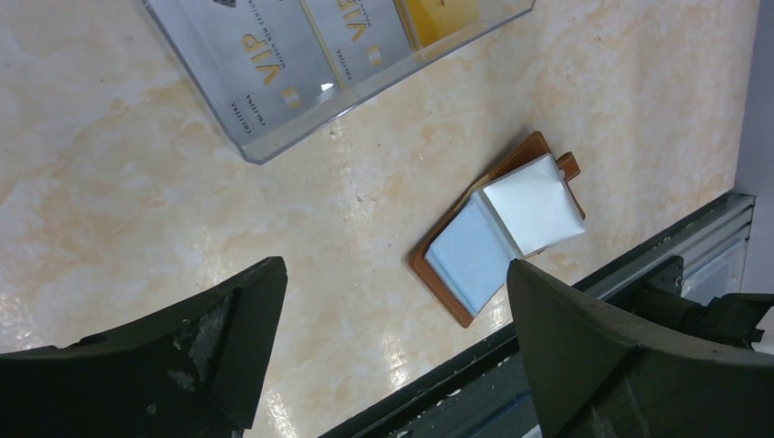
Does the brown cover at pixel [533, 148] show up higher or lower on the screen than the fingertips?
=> higher
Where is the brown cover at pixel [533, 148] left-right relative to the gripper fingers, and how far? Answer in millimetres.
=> 120 to the right
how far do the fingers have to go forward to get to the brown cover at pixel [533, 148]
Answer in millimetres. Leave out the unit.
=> 185
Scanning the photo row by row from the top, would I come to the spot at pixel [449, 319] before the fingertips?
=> no
